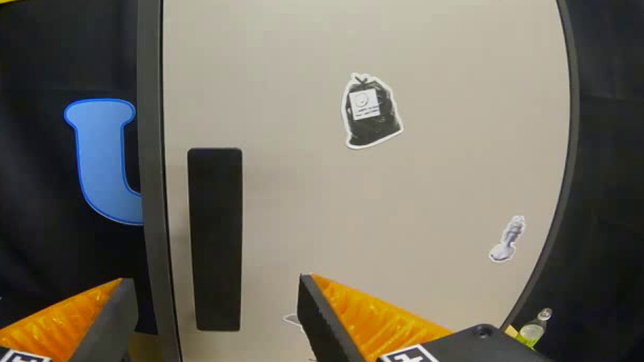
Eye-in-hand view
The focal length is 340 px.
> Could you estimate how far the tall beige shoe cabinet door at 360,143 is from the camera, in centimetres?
22.7
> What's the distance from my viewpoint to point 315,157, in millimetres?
224
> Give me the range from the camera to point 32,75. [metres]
0.499
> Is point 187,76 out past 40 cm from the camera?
No
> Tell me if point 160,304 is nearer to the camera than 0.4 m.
Yes
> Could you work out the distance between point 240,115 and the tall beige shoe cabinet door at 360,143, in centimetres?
8.1
